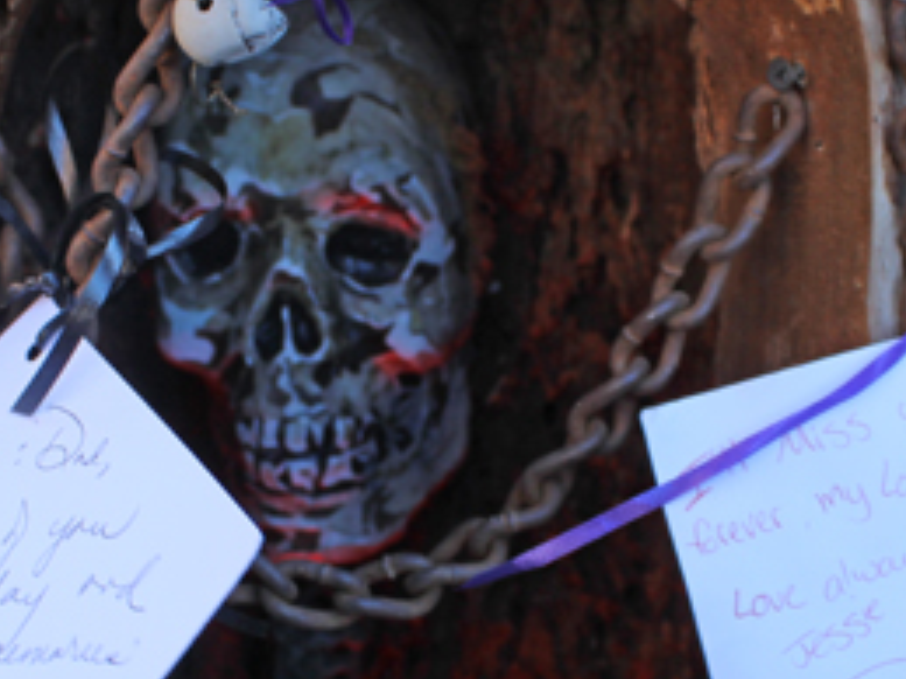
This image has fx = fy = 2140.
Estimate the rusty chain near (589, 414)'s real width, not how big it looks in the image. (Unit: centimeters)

roughly 1.2 cm

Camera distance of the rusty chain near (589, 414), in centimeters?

roughly 46.4 cm

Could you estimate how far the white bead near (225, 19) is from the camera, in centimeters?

roughly 42.8 cm

